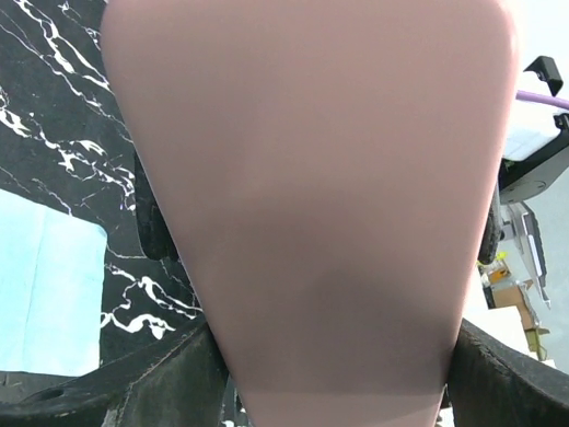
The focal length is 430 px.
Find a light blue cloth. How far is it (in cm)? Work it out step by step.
Pixel: (49, 250)
Edges: (51, 209), (51, 373)
Size in pixels = 373 - 209 = 164 px
True size ~ 14.0 cm
Depth = focal length * true size / size in pixels = 430 * 14.0 / 164 = 36.7 cm
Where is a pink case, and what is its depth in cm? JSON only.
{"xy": [320, 137], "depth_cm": 8.0}
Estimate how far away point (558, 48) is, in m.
0.70
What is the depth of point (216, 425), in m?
0.13
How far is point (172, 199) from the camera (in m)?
0.09
